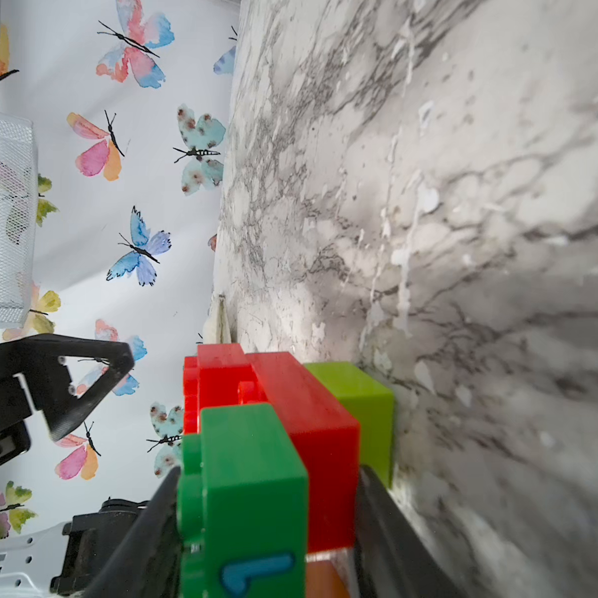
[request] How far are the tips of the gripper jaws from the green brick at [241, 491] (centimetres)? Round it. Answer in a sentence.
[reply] The green brick at [241, 491] is 4 cm away.
